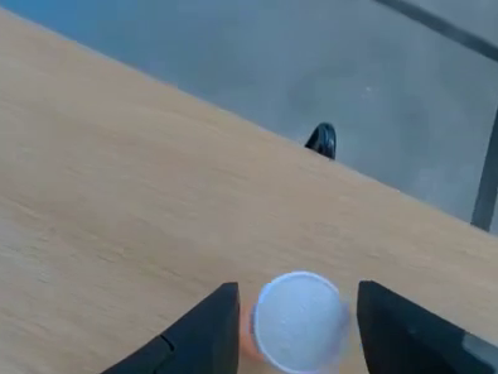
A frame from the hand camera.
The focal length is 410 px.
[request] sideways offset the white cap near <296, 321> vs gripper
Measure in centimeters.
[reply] 0.3 cm to the left
